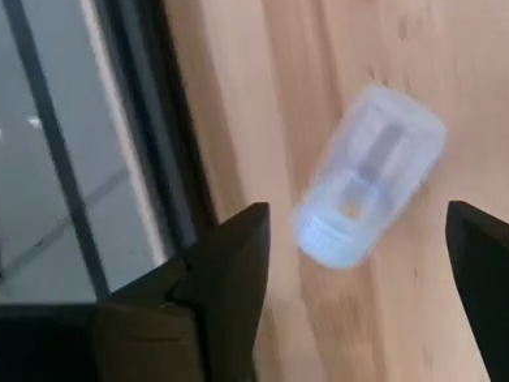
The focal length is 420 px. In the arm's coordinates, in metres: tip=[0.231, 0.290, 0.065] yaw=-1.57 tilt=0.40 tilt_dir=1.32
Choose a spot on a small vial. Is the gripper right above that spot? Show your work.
Small vial: pixel (389, 138)
Going straight down, the gripper lands at: (404, 163)
Error right in the picture ≈ -0.006 m
Error up in the picture ≈ 0.009 m
Picture right, in the arm's axes = (cos(yaw), sin(yaw)) = (cos(-1.57), sin(-1.57)) = (0.001, -1.000)
Picture up, in the arm's axes = (-sin(yaw), cos(yaw)) = (1.000, 0.001)
Move = error right * picture right + error up * picture up = -0.006 * (0.001, -1.000) + 0.009 * (1.000, 0.001) = (0.009, 0.006) m
Goal = tip + move = (0.231, 0.290) + (0.009, 0.006) = (0.240, 0.296) m
Distance to move = sqrt(0.009^2 + 0.006^2) = 0.011 m
Lined up (within 0.02 m)? 0.011 < 0.02, so yes
